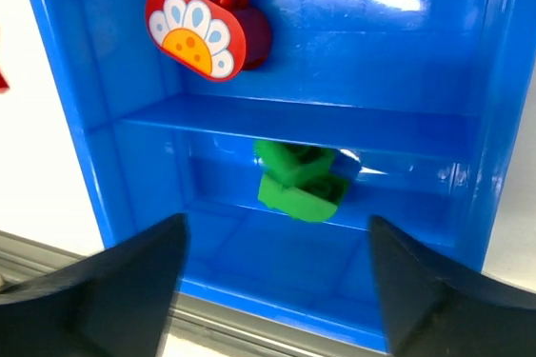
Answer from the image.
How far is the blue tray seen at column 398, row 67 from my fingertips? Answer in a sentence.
Measured from the fingertips, the blue tray seen at column 398, row 67 is 10.8 centimetres away.
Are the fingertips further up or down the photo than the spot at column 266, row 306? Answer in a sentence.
In the photo, the fingertips appear further up.
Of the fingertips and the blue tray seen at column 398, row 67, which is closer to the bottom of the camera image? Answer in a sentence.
The fingertips are nearer the bottom of the camera image than the blue tray seen at column 398, row 67.
